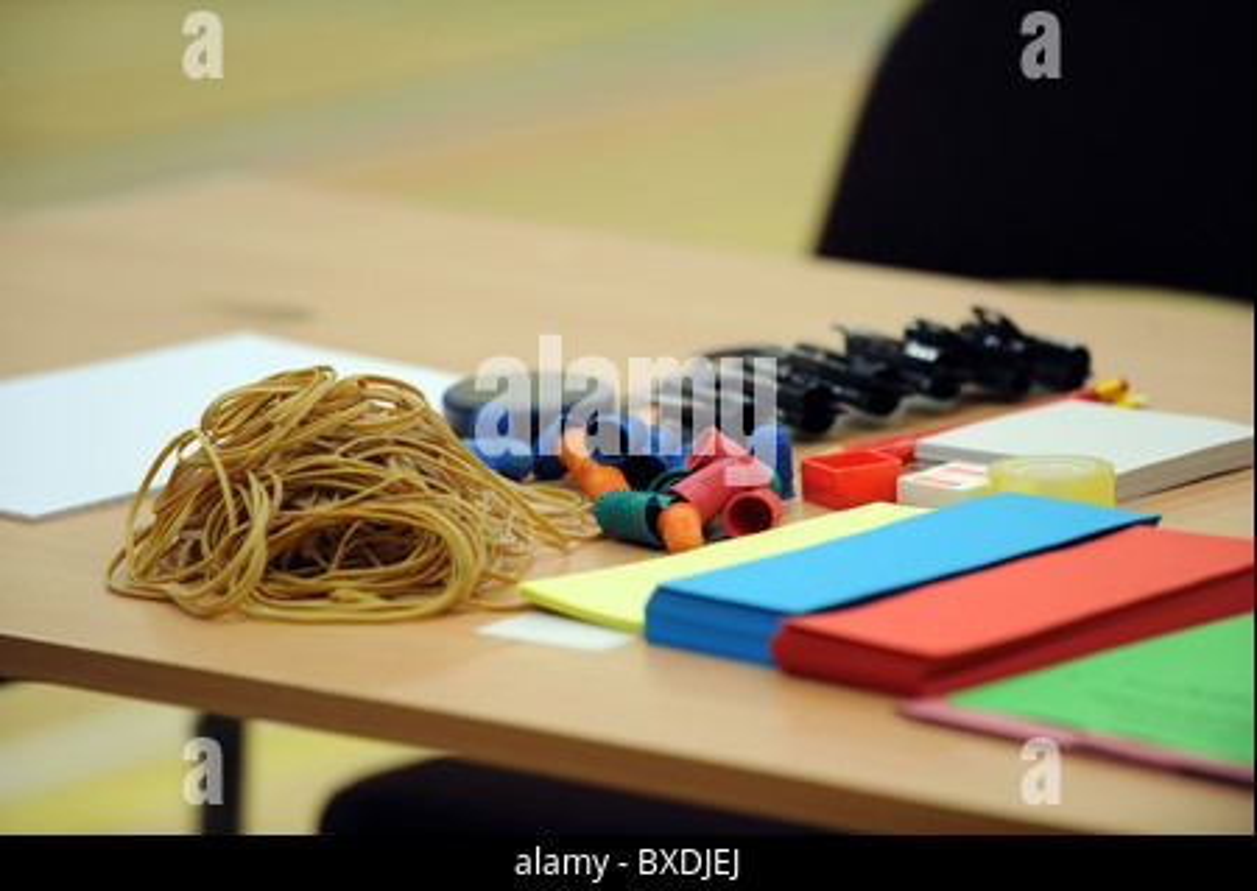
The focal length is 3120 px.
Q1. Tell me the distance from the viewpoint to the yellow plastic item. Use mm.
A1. approx. 1264 millimeters

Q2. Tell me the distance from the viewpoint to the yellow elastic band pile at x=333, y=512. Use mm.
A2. approx. 1193 millimeters

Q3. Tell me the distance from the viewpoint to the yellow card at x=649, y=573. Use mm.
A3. approx. 1198 millimeters

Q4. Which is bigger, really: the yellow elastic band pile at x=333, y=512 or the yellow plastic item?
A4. the yellow elastic band pile

